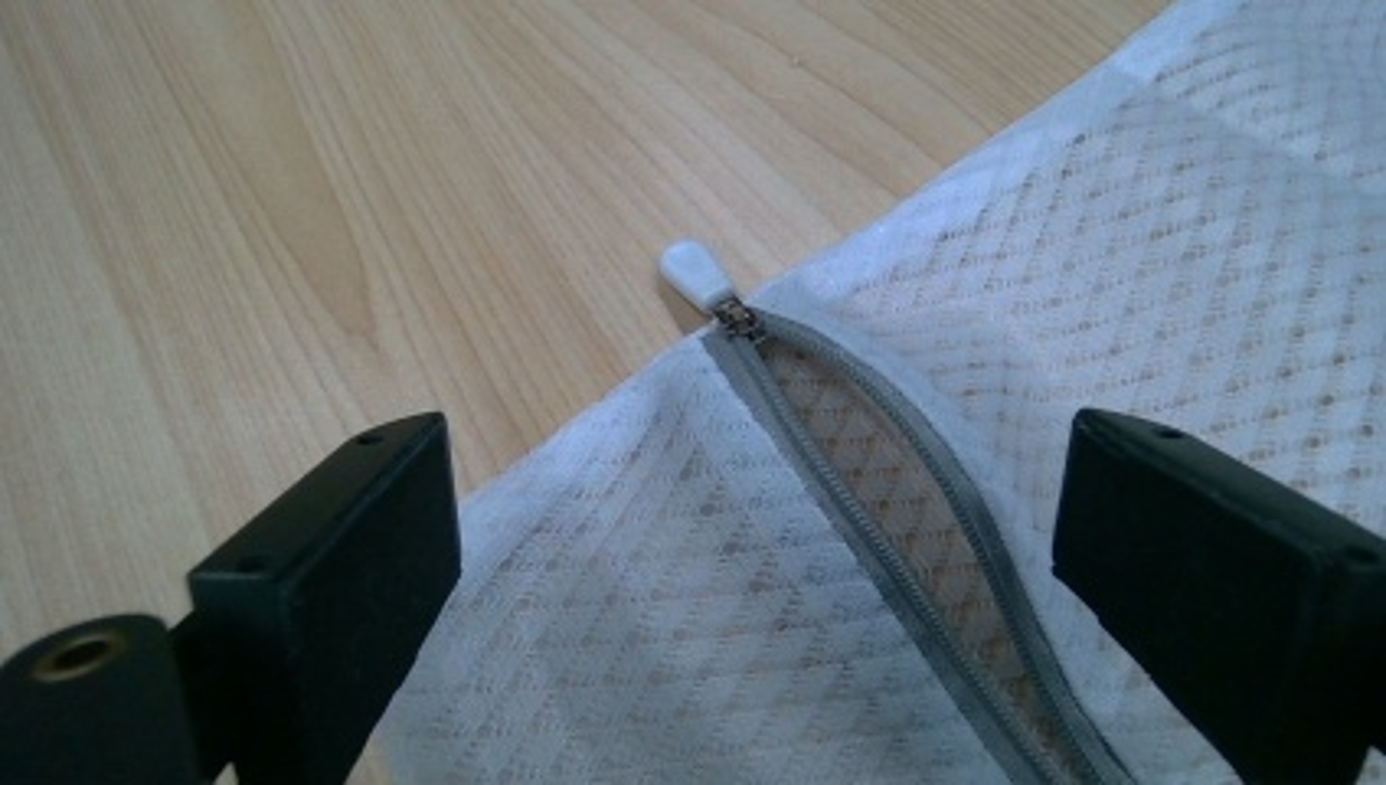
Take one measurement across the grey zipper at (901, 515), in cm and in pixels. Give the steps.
Real span ~ 2.1 cm
Edges: (854, 549), (963, 472)
Span in pixels = sqrt((963 - 854)**2 + (549 - 472)**2) = 133 px
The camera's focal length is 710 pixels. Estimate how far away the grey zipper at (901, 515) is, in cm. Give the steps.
Depth = focal length * real span / span in pixels = 710 * 2.1 / 133 = 11.2 cm
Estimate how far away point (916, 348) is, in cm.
13.3
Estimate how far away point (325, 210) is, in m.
0.151
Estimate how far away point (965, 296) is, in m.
0.141
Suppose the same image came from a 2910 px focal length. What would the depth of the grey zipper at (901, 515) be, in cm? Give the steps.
Depth = focal length * real span / span in pixels = 2910 * 2.1 / 133 = 45.9 cm
